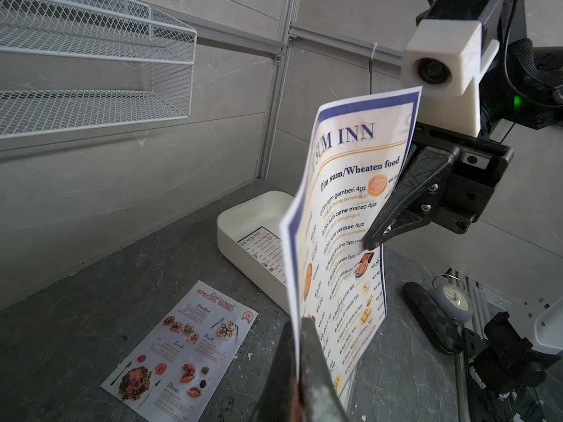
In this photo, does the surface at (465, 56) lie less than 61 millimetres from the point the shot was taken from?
nope

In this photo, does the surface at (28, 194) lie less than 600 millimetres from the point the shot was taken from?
yep

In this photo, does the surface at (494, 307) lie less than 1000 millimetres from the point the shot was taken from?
yep

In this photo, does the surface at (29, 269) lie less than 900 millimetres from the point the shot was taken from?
yep

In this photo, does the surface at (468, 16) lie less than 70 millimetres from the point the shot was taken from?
nope

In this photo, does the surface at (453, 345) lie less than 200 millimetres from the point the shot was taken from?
nope

